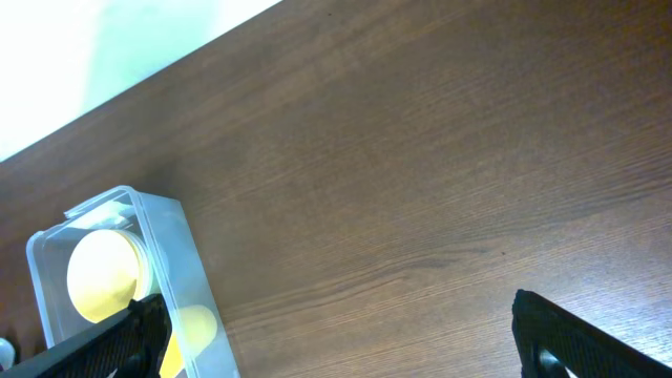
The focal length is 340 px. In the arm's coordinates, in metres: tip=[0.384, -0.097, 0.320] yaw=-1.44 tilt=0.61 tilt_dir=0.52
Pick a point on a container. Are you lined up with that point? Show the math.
Container: at (139, 213)
Where the gripper would land if lowered vertically: (404, 250)
Error right in the image ~ -0.306 m
Error up in the image ~ 0.042 m
Image right, in the arm's axes = (cos(yaw), sin(yaw)) = (cos(-1.44), sin(-1.44)) = (0.130, -0.991)
Image up, in the arm's axes = (-sin(yaw), cos(yaw)) = (0.991, 0.130)
Move = error right * image right + error up * image up = -0.306 * (0.130, -0.991) + 0.042 * (0.991, 0.130) = (0.002, 0.309) m
Goal = tip + move = (0.384, -0.097) + (0.002, 0.309) = (0.386, 0.212) m
Length of the move = sqrt(0.002**2 + 0.309**2) = 0.309 m
Lined up (within 0.02 m)? 0.309 >= 0.02, so no
